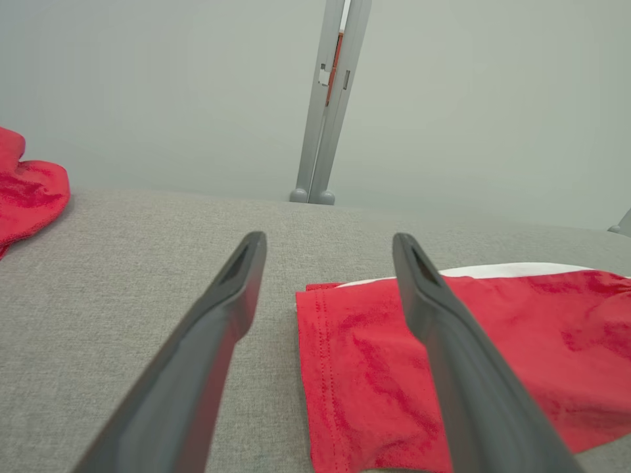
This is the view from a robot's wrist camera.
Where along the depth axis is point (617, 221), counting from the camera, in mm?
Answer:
949
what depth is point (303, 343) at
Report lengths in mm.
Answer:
188
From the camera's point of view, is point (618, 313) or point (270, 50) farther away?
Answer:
point (270, 50)
